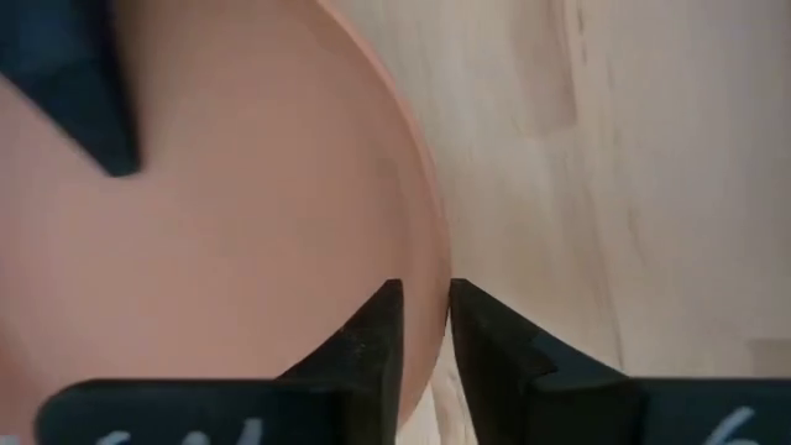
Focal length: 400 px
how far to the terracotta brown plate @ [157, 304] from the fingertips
Around 4.4in
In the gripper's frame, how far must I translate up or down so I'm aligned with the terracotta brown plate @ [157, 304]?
Down 1.1in
